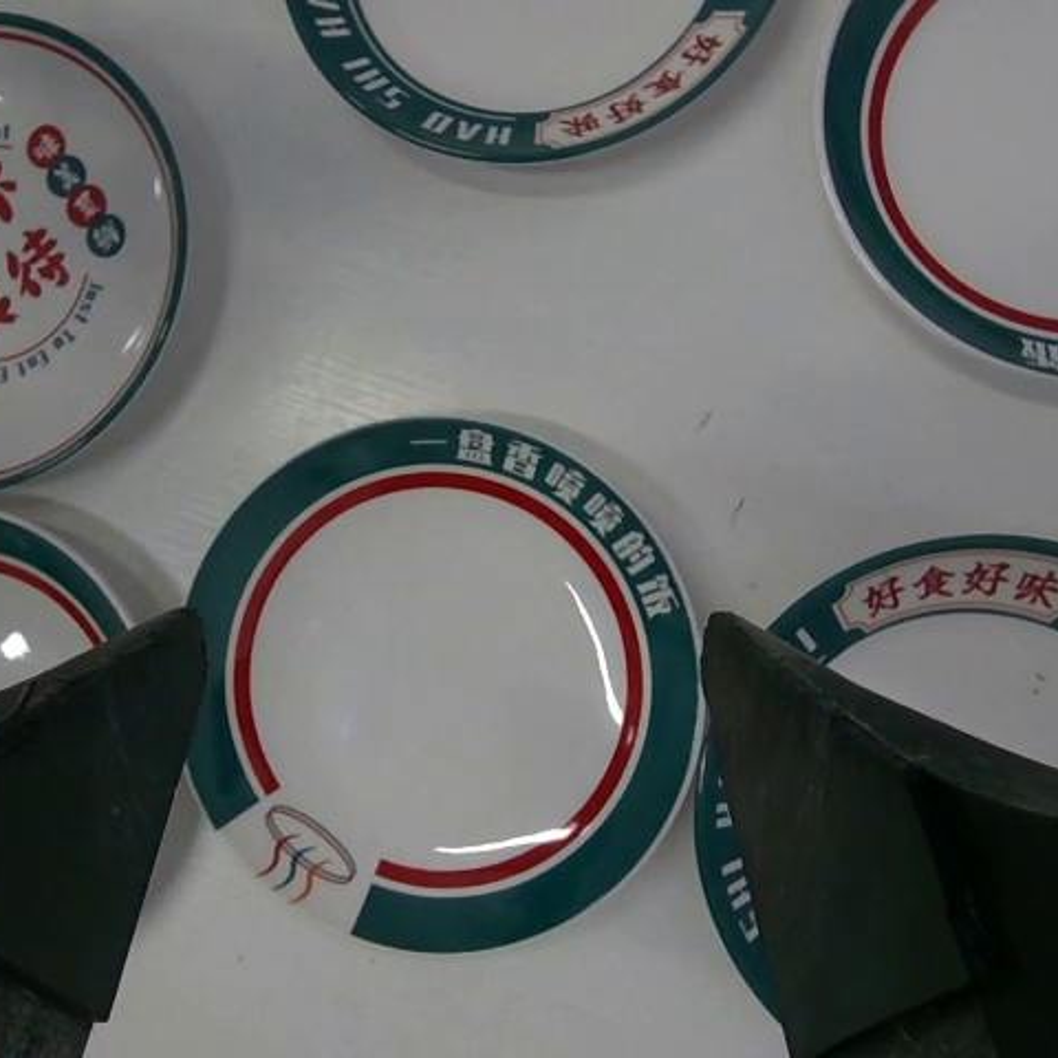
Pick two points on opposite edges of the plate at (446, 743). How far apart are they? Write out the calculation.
Real size ≈ 19.6 cm
Edge pixels: (445, 419), (445, 953)
Size in pixels = 953 - 419 = 534 px
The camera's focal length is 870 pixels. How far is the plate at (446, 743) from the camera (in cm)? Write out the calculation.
Depth = focal length × real size / size in pixels = 870 × 19.6 / 534 = 31.9 cm
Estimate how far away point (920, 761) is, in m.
0.082
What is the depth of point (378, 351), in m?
0.345
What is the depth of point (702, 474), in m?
0.327
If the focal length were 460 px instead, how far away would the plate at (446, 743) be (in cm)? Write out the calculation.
Depth = focal length × real size / size in pixels = 460 × 19.6 / 534 = 16.9 cm
